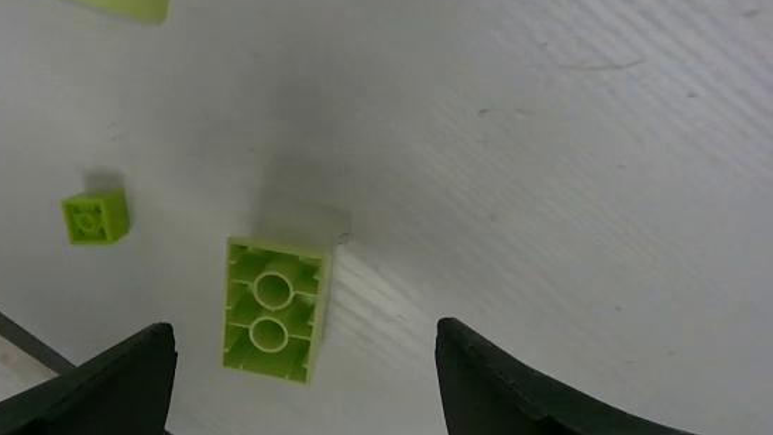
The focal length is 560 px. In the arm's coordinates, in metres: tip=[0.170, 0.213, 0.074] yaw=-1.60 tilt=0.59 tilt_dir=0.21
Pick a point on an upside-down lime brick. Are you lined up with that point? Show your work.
Upside-down lime brick: pixel (275, 308)
Spot straight below the gripper: (323, 292)
Error right in the image ≈ -0.016 m
Error up in the image ≈ -0.005 m
Image right, in the arm's axes = (cos(yaw), sin(yaw)) = (cos(-1.60), sin(-1.60)) = (-0.029, -1.000)
Image up, in the arm's axes = (-sin(yaw), cos(yaw)) = (1.000, -0.029)
Move = error right × image right + error up × image up = -0.016 × (-0.029, -1.000) + (-0.005) × (1.000, -0.029) = (-0.005, 0.016) m
New position = tip + move = (0.170, 0.213) + (-0.005, 0.016) = (0.165, 0.229) m
Length of the move = √((-0.005)² + 0.016²) = 0.017 m
Lined up (within 0.02 m)? 0.017 < 0.02, so yes
